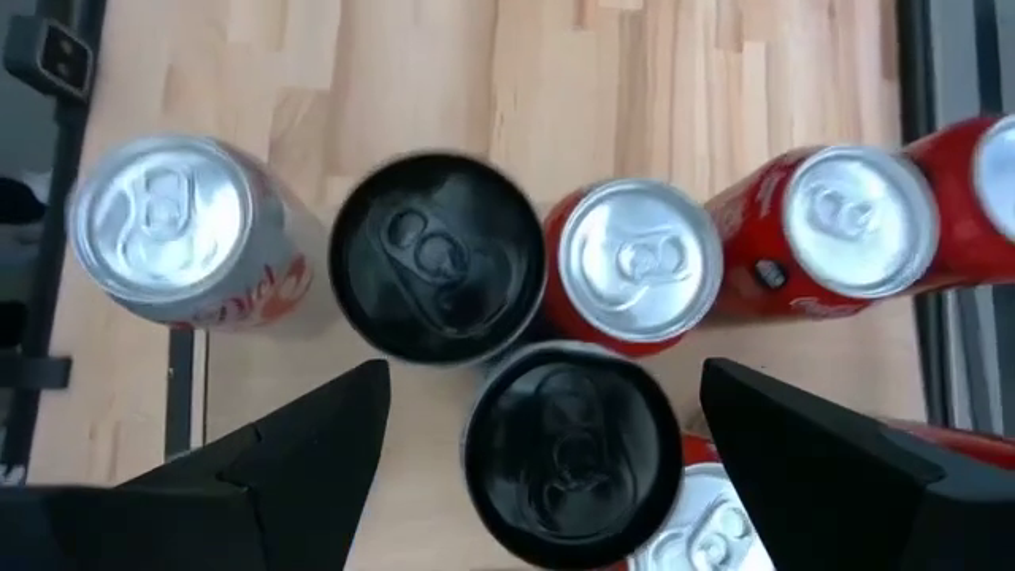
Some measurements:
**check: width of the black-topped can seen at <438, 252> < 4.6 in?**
Yes

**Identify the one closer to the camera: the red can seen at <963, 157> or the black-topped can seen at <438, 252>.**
It looks like the black-topped can is nearer.

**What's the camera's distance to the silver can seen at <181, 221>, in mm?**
Its depth is about 158 mm.

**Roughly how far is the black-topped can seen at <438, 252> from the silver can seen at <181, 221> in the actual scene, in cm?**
~8.9 cm

